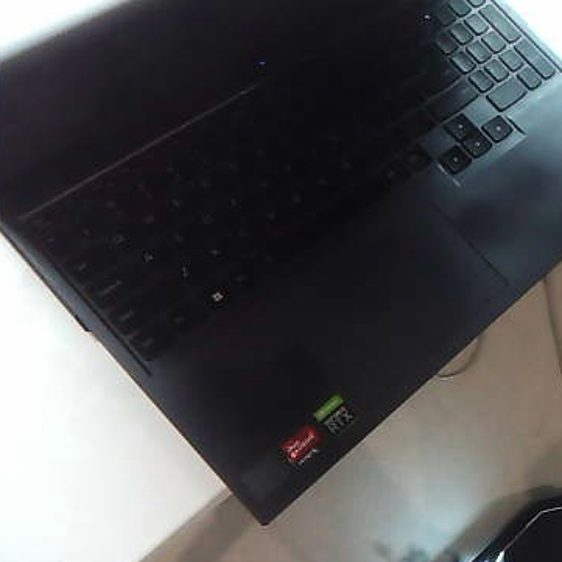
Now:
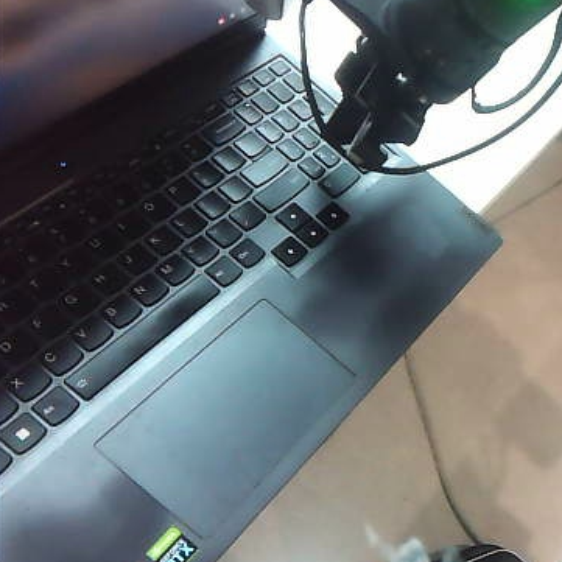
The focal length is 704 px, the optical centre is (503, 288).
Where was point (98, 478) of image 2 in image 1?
[280, 342]
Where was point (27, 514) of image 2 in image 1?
[218, 365]
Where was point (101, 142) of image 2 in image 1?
[297, 45]
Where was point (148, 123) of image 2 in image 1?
[337, 30]
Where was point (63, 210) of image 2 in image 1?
[261, 105]
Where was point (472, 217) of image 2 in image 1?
out of view
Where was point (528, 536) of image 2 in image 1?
out of view
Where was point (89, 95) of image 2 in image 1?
out of view
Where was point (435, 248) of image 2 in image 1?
out of view
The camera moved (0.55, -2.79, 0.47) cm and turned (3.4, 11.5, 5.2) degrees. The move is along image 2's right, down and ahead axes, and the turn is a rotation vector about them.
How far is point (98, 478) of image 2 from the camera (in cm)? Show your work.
In image 1: (280, 342)
Lens distortion: small
Without the rotation = (280, 342) rotated by (-3.4, -11.5, -5.2) degrees = (118, 420)
Disparity in y = 420 - 478 = -58 px
Pixels from centre = 420 - 288 = 132 px
Depth = (focal length * move down - pixels from centre * move ahead) / disparity = (704 * (-2.79) - 132 * 0.47) / (-58) = (-1964.16 - 62.04) / (-58) = -2026.2 / (-58) = 34.9 cm
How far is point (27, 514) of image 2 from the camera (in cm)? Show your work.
In image 1: (218, 365)
Lens distortion: small
Without the rotation = (218, 365) rotated by (-3.4, -11.5, -5.2) degrees = (44, 454)
Disparity in y = 454 - 514 = -60 px
Pixels from centre = 454 - 288 = 166 px
Depth = (focal length * move down - pixels from centre * move ahead) / disparity = (704 * (-2.79) - 166 * 0.47) / (-60) = (-1964.16 - 78.02) / (-60) = -2042.18 / (-60) = 34.0 cm
